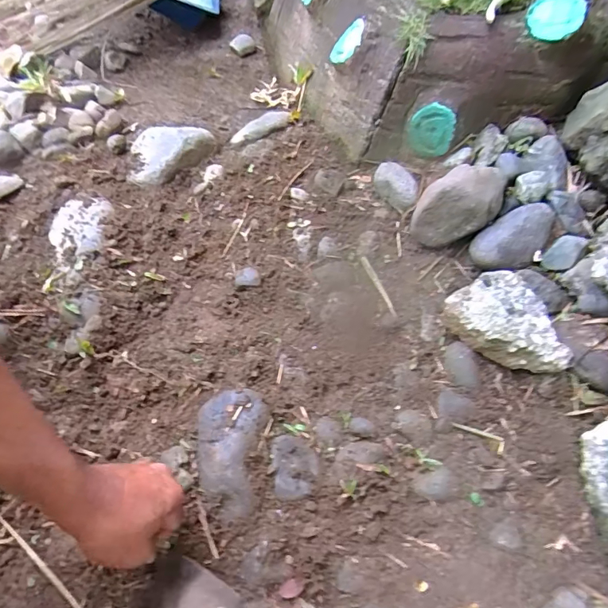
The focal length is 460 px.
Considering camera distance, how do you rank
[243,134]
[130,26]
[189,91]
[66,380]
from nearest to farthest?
[66,380] → [243,134] → [189,91] → [130,26]

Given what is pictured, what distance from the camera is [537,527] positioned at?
47.3cm

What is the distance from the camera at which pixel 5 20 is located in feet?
2.76

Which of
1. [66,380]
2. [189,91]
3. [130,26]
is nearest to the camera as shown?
[66,380]

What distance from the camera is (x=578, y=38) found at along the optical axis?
2.031 ft

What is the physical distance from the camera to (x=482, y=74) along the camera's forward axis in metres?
0.63

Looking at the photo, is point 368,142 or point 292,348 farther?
point 368,142

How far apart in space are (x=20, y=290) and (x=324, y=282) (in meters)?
0.38

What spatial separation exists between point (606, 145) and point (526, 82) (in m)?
0.14

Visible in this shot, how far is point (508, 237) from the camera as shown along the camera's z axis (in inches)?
22.93

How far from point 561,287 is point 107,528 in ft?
1.87

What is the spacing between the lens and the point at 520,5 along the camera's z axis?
655 millimetres

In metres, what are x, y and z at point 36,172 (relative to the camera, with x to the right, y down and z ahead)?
(-0.403, -0.198, 0.692)

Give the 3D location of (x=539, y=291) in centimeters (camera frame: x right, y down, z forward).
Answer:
(29.9, -1.6, 58.3)

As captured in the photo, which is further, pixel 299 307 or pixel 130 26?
pixel 130 26

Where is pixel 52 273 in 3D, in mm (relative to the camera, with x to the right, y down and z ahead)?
(-320, -39, 587)

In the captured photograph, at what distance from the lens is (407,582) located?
44.5 centimetres

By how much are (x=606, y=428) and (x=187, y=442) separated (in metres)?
0.45

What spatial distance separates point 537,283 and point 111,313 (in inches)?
20.98

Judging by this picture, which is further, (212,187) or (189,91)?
(189,91)

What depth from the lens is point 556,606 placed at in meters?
0.43

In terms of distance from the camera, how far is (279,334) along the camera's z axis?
0.57 metres

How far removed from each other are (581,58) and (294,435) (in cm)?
64.1
